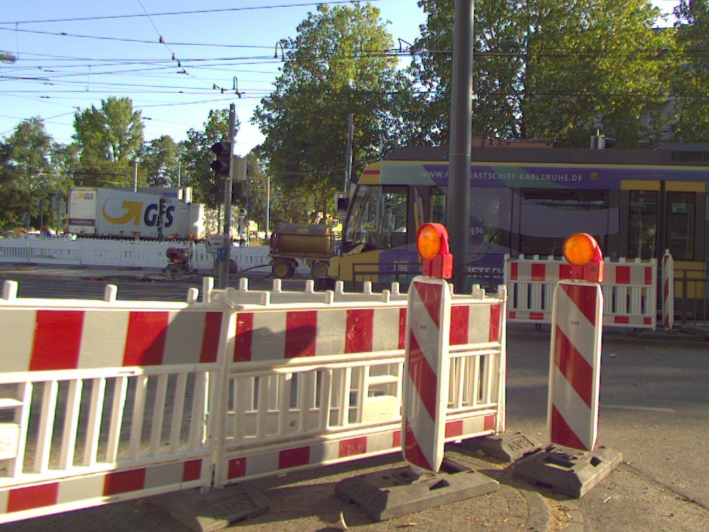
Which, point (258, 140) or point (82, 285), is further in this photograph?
point (258, 140)

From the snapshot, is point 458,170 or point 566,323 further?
point 458,170

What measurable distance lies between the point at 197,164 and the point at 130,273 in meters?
15.2

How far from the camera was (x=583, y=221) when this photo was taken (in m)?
12.3

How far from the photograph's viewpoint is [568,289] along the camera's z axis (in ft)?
13.6

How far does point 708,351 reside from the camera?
8.74 m

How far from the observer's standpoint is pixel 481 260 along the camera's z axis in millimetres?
12604

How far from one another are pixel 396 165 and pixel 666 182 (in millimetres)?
5118

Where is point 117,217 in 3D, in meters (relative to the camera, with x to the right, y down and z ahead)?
(-15.40, -3.05, 41.87)

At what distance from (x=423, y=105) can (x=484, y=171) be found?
873 inches

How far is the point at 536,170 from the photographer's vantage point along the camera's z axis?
12417 mm

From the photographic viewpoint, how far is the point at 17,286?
15566mm

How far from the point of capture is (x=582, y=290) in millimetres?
4112

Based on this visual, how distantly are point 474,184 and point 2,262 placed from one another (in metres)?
20.9

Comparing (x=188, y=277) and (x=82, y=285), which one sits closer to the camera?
(x=82, y=285)

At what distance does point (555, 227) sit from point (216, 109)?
2816 cm

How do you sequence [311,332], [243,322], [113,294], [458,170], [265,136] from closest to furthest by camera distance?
[243,322], [311,332], [458,170], [113,294], [265,136]

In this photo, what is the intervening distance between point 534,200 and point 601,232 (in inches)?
54.8

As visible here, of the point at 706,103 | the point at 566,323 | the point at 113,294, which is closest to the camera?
the point at 566,323

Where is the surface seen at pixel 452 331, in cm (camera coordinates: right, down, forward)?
(63, 41, 424)

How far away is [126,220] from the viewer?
140ft

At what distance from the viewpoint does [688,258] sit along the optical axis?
12.1 m

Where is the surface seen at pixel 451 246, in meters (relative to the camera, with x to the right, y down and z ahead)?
(1.56, -0.31, 10.40)
